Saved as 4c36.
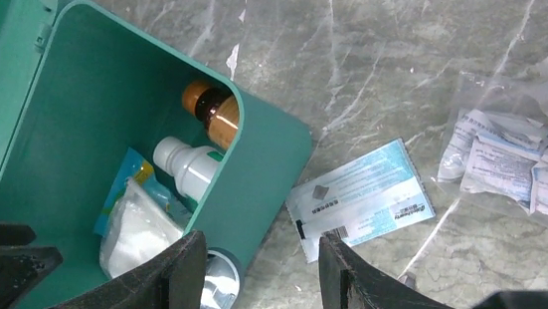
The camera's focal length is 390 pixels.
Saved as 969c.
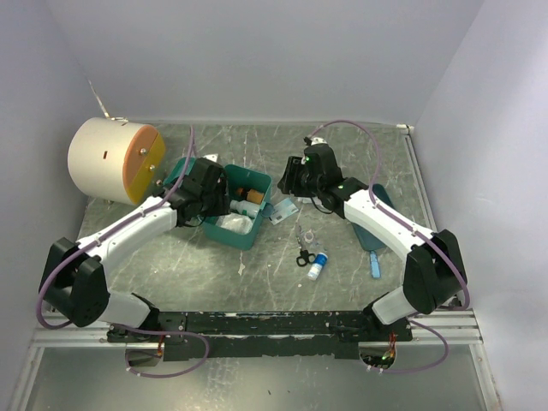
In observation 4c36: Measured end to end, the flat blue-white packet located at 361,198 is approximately 0.100m.
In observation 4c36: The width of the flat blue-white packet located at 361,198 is 0.057m.
